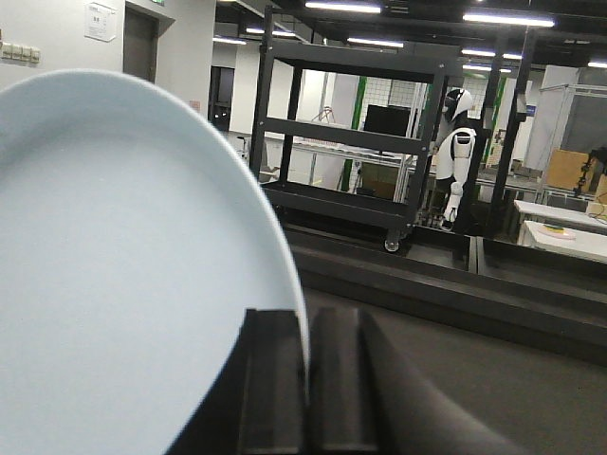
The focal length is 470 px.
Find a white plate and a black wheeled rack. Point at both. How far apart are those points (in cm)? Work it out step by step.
White plate: at (124, 284), depth ≈ 16.3 cm
Black wheeled rack: at (351, 137), depth ≈ 188.2 cm
Gap in the image plane ≈ 41.3 cm
Depth gap = 188.2 - 16.3 = 171.9 cm
Distance = sqrt(gap in the image plane^2 + depth gap^2) = sqrt(41.3^2 + 171.9^2) = 176.8 cm
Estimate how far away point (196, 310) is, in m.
0.154
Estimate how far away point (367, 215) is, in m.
1.798
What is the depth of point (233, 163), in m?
0.141
